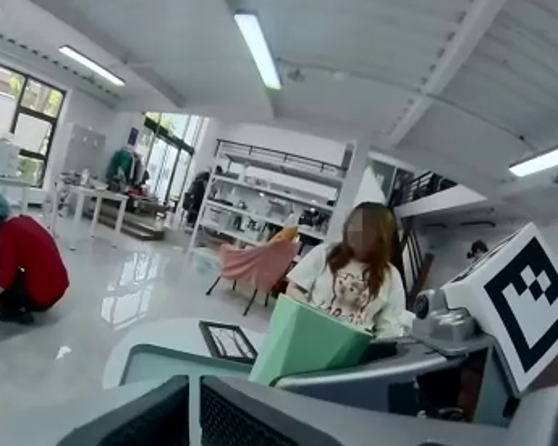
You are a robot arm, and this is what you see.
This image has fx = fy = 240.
> From where the camera stands, is pixel (x=235, y=172) or pixel (x=257, y=280) closer?
Pixel (x=257, y=280) is nearer.
> Which one is less deep in the scene, pixel (x=54, y=100) or pixel (x=2, y=113)?
Pixel (x=2, y=113) is closer to the camera.
> Do you think pixel (x=309, y=257) or pixel (x=243, y=288) is closer to the camera?
That would be pixel (x=309, y=257).
> What is the Euclidean distance between pixel (x=235, y=172) and pixel (x=54, y=100)? Use cm.
390cm
> Camera-to-pixel (x=385, y=71) range? Use cm.
About 256cm from the camera.
